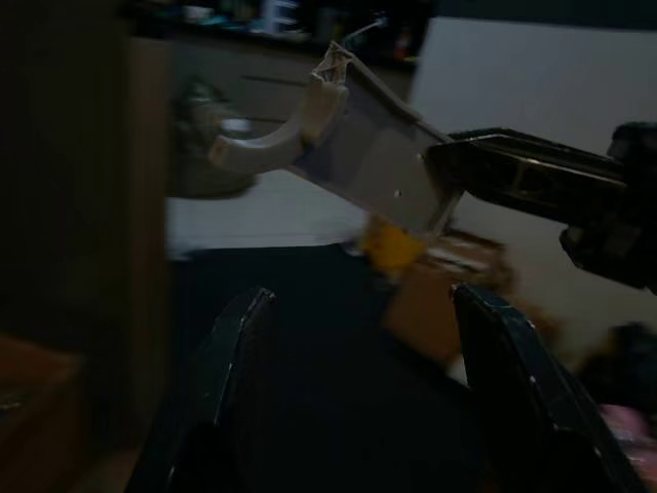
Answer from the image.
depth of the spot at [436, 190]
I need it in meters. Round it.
0.22 meters.

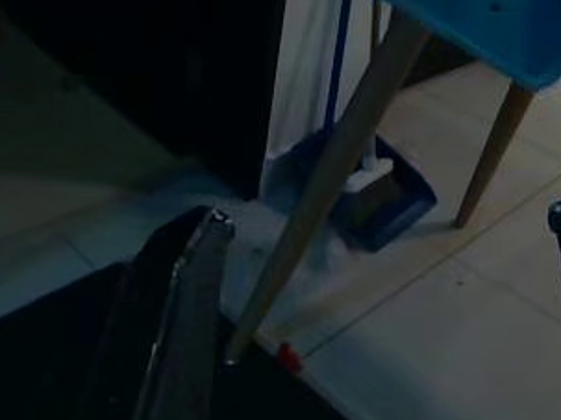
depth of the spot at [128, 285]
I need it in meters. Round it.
0.09 meters.

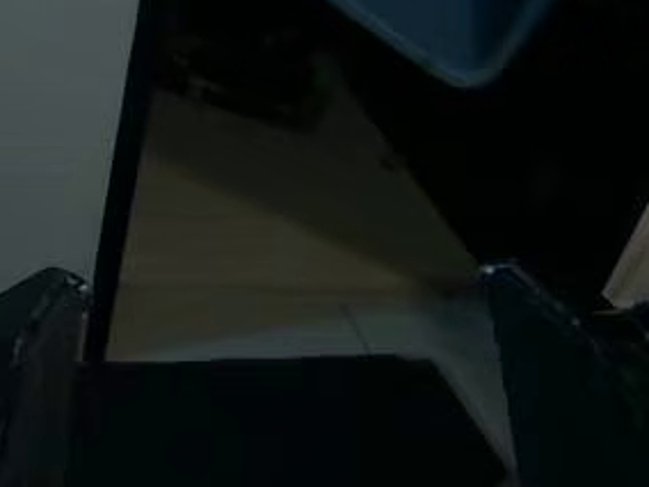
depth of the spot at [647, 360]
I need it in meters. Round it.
0.09 meters.

